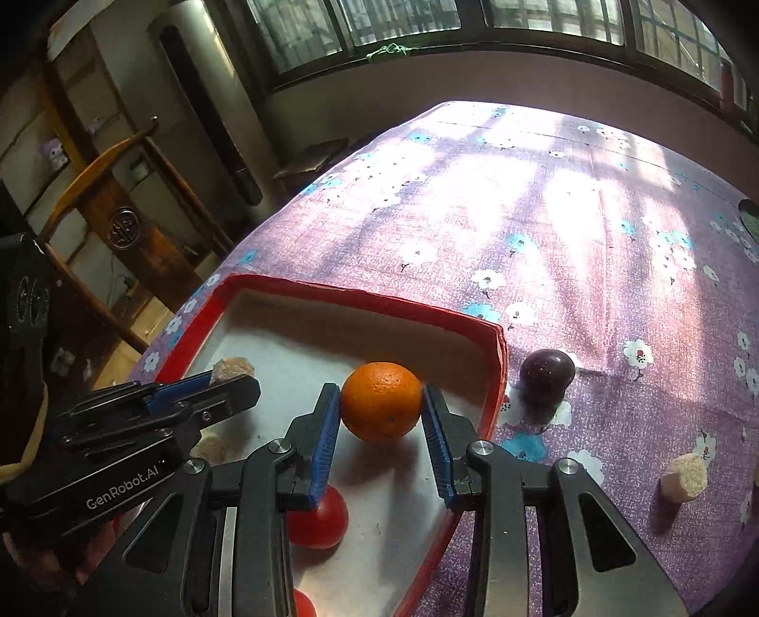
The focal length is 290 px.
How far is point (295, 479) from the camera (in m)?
0.070
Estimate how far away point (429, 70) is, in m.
0.827
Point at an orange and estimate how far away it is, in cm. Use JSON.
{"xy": [382, 400], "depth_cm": 11.0}
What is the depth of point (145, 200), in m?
1.214
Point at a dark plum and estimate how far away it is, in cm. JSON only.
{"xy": [546, 375], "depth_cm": 11.4}
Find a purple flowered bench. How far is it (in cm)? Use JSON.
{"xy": [593, 238], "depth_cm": 17.4}
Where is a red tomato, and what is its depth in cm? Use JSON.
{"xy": [323, 520], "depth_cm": 9.5}
